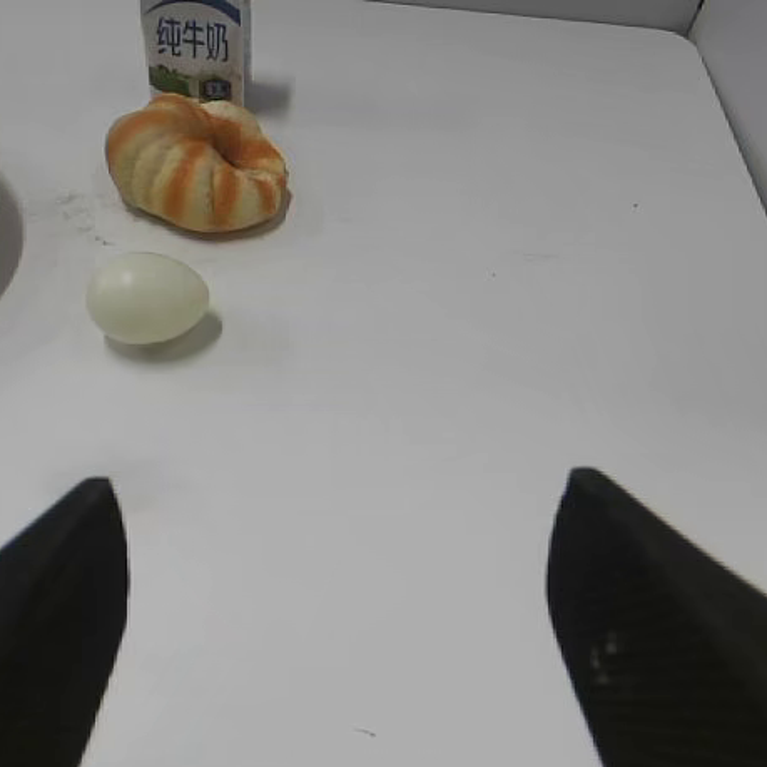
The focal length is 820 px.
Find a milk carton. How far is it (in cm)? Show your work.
Pixel: (196, 45)
Opposite edges: (146, 52), (249, 52)
Size in pixels = 249 - 146 = 103 px
True size ≈ 6.3 cm
Depth = focal length · true size / size in pixels = 820 · 6.3 / 103 = 50.2 cm
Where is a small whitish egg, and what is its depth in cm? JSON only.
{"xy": [151, 299], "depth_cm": 39.4}
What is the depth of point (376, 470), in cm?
39.6
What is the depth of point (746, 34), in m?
0.636
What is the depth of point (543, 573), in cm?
36.3
